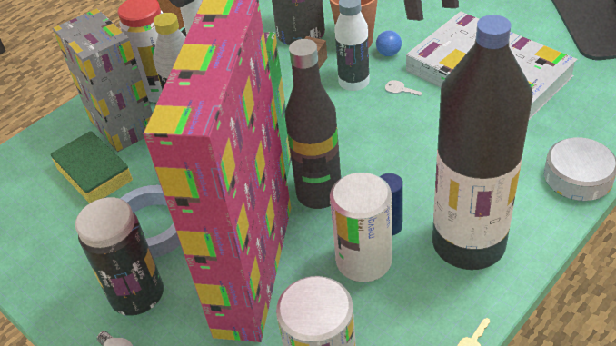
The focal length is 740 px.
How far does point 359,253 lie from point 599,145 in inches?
13.88

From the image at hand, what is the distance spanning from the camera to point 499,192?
2.483ft

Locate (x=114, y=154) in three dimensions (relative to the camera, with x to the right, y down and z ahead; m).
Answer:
(-0.259, -0.024, 0.993)

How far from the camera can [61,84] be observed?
2659 mm

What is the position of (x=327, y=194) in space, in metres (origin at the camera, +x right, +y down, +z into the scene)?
(0.024, 0.027, 0.919)

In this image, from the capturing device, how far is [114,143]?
1.03 metres

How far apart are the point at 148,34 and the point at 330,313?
512 millimetres

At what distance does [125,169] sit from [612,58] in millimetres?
722

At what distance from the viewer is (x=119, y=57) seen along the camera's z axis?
37.54 inches

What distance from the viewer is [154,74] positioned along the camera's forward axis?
1061mm

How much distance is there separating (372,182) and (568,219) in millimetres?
268

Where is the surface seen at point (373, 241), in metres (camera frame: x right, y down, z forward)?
(0.071, 0.074, 0.795)

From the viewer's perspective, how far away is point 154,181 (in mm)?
995

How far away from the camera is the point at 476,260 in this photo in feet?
2.74

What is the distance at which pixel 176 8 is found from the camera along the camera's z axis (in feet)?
8.35

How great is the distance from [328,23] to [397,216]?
0.46 meters

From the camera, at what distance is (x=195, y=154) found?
601 millimetres

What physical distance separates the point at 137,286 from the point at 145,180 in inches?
8.75
